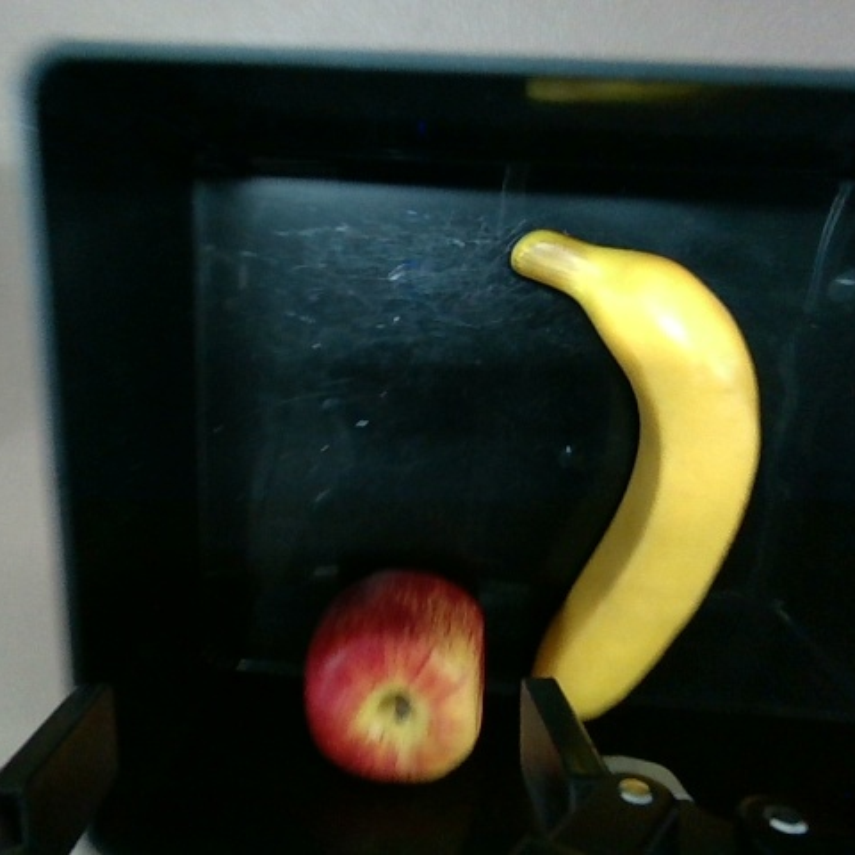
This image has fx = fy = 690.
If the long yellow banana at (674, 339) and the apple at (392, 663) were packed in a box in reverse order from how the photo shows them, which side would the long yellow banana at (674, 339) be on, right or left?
Left
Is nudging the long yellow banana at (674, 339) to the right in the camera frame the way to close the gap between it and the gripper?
No
